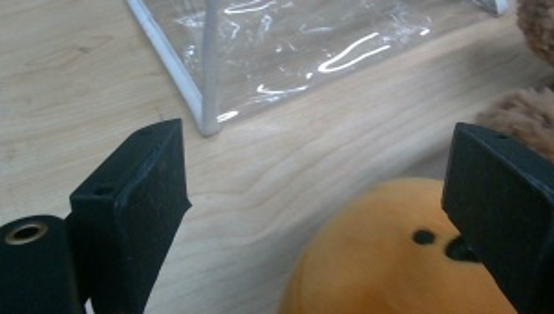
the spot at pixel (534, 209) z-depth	7.1 centimetres
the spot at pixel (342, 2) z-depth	30.7 centimetres
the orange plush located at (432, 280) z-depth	10.6 centimetres
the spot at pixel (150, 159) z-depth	8.3 centimetres
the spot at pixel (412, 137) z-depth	24.1 centimetres
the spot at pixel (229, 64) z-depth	27.3 centimetres
